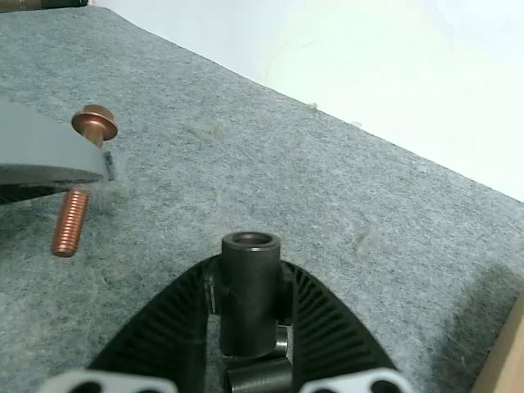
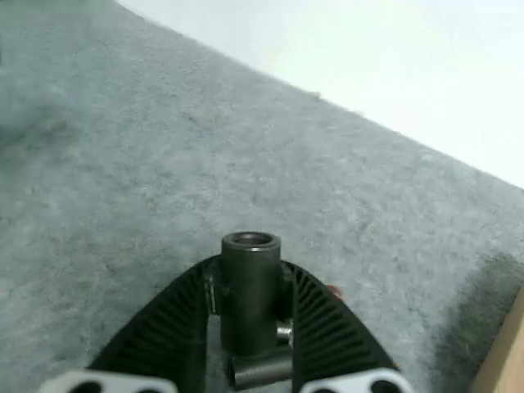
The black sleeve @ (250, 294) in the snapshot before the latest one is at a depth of 11.7 centimeters.
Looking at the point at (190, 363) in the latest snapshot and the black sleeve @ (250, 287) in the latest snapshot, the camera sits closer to the point at (190, 363) in the latest snapshot.
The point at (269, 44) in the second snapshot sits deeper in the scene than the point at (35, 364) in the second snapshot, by 30.7 centimeters.
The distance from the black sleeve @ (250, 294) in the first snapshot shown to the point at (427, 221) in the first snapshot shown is 26.6 centimeters.
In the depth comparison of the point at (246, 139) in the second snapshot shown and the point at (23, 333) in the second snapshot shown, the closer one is the point at (23, 333) in the second snapshot shown.
